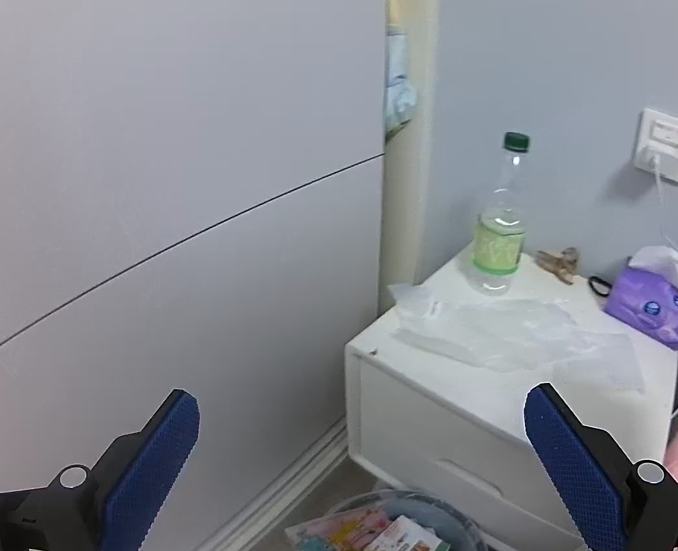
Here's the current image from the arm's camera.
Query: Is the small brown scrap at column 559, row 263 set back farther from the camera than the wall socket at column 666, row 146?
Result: Yes
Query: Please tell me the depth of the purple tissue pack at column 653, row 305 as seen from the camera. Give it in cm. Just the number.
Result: 41.4
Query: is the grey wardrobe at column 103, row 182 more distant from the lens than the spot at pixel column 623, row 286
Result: No
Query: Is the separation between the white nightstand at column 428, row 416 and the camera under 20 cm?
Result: No
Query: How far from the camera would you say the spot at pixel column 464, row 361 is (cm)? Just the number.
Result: 42.1
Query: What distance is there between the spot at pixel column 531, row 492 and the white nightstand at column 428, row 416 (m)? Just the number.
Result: 0.150
